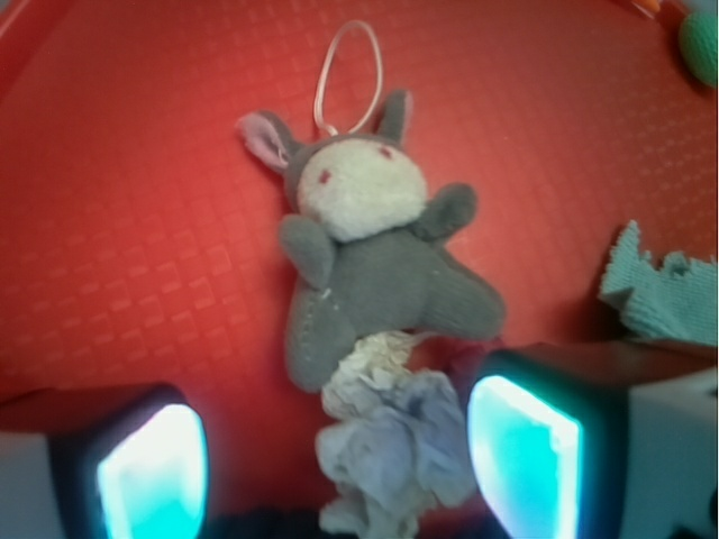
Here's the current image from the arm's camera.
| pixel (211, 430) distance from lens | 4.2 in |
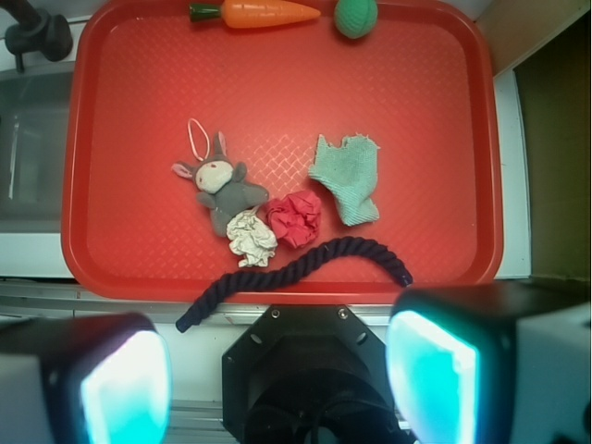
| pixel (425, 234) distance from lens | 11.4 in |
